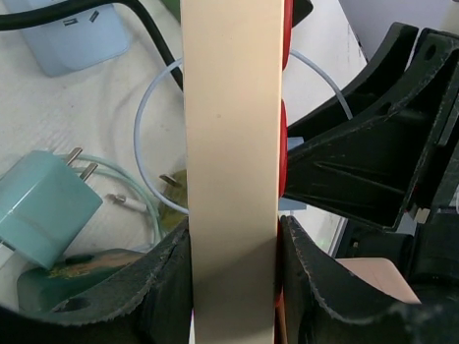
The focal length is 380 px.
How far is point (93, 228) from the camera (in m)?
0.224
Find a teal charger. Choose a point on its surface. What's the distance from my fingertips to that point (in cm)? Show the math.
Where the fingertips would meet: at (241, 219), depth ≈ 14.8 cm
Teal charger: at (36, 209), depth ≈ 17.5 cm
Forward = object depth - fingertip depth = 17.5 - 14.8 = 2.7 cm
Right of the fingertips ≈ -9.6 cm
Down from the fingertips ≈ 0.0 cm
Straight-line distance = √(forward² + right² + down²) = √(2.7² + (-9.6)² + 0.0²) = 10.0 cm
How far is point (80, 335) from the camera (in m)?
0.043
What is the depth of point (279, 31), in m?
0.100
